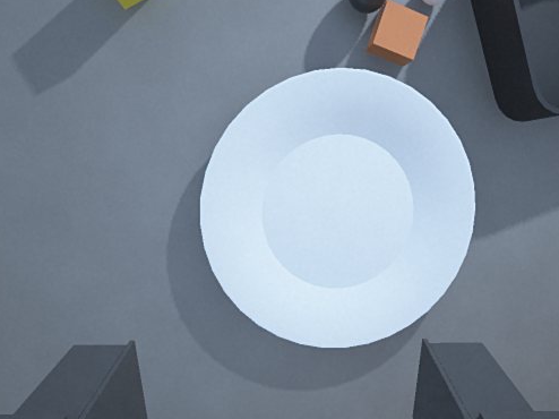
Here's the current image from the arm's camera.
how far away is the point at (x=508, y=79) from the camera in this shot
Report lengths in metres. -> 0.333 m
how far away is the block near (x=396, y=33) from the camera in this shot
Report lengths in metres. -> 0.325 m
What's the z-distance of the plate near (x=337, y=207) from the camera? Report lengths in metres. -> 0.353 m
